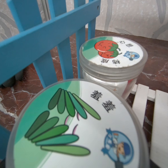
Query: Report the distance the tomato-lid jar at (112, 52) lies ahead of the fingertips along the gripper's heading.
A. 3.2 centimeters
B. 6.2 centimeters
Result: B. 6.2 centimeters
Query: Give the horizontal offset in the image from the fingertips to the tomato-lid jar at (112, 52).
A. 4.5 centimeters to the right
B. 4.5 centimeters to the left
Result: A. 4.5 centimeters to the right
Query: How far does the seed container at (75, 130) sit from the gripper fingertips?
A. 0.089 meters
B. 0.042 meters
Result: B. 0.042 meters
